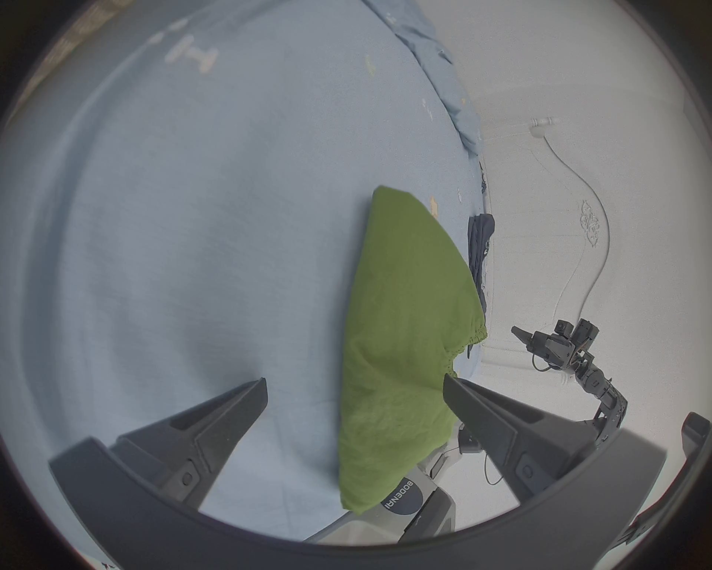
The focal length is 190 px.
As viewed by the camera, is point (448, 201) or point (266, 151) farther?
point (448, 201)

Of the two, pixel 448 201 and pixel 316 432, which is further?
pixel 448 201

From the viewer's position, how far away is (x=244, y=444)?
0.263 ft

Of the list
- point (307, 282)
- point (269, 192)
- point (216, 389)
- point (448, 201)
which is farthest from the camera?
point (448, 201)

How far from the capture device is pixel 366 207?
15.5 cm

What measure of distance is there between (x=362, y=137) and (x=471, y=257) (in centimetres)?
49.4

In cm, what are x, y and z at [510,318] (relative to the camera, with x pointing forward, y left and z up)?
(72.2, -70.8, -15.1)

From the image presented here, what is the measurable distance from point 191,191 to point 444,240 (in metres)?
0.18

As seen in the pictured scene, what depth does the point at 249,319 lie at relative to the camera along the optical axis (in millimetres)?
88

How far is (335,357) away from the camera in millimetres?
133

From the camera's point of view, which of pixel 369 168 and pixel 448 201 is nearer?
pixel 369 168

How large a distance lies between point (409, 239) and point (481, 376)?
95.4cm

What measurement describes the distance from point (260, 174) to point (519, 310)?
3.336 feet

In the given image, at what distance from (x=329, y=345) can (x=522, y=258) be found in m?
1.01

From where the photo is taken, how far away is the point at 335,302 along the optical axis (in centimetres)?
13.1

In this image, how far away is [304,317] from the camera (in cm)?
11.4

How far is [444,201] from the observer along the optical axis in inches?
12.90

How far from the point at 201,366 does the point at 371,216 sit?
13.7cm

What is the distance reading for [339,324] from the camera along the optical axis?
135 mm

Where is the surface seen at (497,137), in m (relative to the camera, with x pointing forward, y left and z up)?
(0.822, -0.870, 0.904)

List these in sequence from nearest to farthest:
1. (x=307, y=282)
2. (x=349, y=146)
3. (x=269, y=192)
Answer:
(x=269, y=192) < (x=307, y=282) < (x=349, y=146)

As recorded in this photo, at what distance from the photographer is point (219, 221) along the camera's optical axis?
0.08 meters

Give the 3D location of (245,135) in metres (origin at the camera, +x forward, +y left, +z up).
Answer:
(0.079, 0.059, 0.081)
